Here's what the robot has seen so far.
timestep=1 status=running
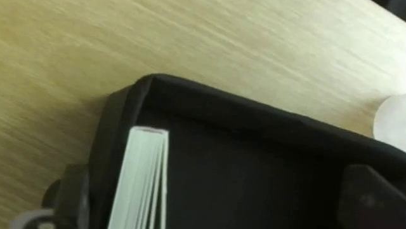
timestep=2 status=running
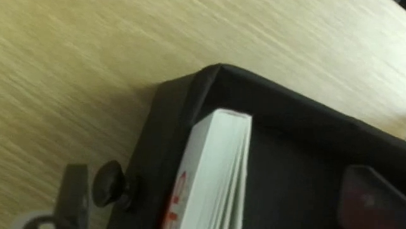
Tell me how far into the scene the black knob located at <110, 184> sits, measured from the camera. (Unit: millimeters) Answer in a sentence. The camera is 209 mm from the black knob located at <110, 184>.
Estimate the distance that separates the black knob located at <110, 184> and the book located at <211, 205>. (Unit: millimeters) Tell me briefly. About 64 mm, straight-line.
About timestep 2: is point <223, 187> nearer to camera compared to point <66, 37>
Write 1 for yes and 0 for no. 1
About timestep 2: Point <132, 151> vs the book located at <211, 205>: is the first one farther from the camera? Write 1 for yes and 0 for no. 1
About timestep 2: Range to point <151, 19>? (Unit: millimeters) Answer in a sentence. Point <151, 19> sits about 268 mm away.
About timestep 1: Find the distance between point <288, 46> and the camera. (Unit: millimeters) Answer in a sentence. It's roughly 314 mm from the lens.
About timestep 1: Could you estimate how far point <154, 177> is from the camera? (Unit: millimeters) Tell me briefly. 162 mm.
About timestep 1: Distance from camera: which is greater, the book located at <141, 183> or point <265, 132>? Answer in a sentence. Point <265, 132> is deeper.
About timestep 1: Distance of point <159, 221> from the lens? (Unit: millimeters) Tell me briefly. Close to 165 mm.
